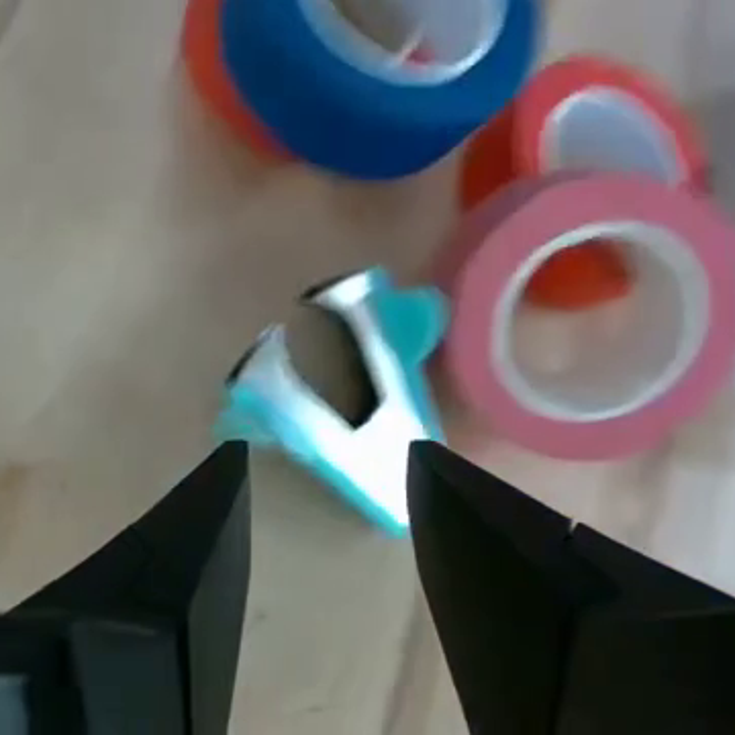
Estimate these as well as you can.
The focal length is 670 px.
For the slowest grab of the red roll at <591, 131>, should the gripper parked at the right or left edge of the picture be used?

left

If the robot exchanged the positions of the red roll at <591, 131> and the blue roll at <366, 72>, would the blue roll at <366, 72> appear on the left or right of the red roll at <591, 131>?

right

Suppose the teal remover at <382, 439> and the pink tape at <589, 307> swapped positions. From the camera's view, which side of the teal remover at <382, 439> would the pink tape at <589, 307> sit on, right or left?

left

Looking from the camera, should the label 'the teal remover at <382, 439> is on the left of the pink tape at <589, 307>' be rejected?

no

